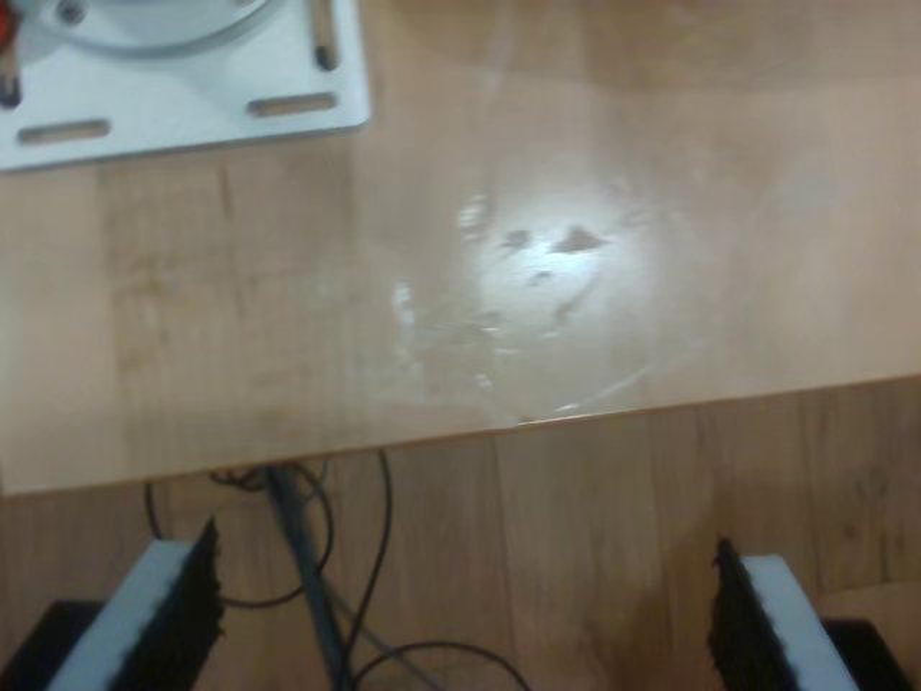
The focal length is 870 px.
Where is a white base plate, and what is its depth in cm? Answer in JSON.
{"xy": [159, 104], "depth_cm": 29.1}
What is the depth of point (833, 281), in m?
0.324
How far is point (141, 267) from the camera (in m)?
0.298
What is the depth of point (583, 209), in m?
0.317
